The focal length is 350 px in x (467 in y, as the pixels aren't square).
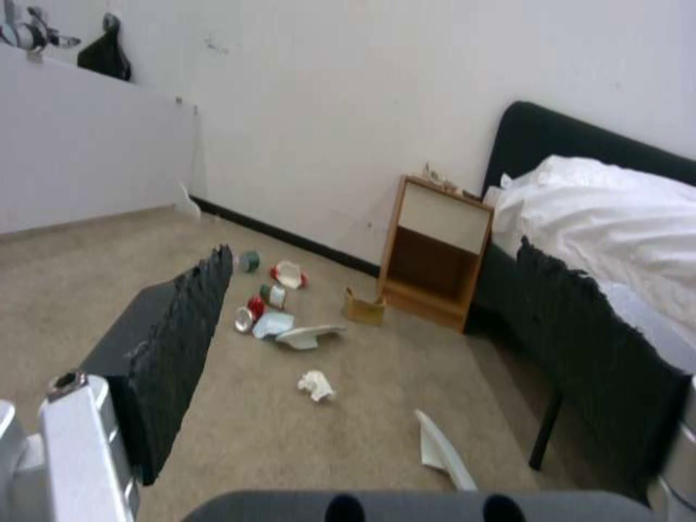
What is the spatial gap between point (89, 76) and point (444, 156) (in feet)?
4.899

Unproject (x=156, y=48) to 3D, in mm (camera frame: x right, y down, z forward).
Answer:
(-1015, -846, 1841)

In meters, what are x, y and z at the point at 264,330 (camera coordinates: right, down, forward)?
(-0.248, 0.150, 1.035)

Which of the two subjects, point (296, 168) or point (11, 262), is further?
point (296, 168)

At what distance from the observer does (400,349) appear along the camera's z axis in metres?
1.260

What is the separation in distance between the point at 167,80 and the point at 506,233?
5.812ft

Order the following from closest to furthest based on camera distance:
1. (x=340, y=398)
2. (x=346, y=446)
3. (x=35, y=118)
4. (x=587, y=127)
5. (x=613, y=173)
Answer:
(x=346, y=446) → (x=340, y=398) → (x=35, y=118) → (x=613, y=173) → (x=587, y=127)

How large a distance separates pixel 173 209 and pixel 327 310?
3.246 feet

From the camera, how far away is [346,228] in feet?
6.174

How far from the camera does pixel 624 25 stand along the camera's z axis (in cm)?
159.9

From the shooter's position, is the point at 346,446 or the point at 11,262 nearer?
the point at 346,446

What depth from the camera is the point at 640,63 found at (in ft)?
5.316

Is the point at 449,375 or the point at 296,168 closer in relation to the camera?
the point at 449,375

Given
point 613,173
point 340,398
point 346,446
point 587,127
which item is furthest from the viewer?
point 587,127

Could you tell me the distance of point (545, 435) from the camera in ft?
2.924

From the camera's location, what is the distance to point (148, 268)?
118.8cm

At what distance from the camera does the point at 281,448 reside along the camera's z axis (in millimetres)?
712

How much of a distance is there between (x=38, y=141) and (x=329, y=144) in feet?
3.791

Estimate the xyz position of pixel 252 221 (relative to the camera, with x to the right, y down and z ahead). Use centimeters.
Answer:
(-52.7, -16.8, 191.9)

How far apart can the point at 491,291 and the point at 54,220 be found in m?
1.613

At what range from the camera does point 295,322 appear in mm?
1185

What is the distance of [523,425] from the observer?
3.520 feet

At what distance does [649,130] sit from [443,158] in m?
0.968
